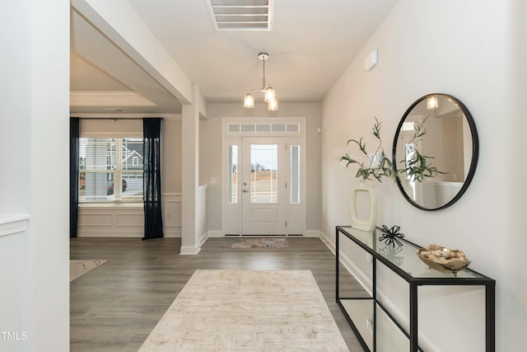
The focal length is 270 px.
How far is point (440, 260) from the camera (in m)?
1.34
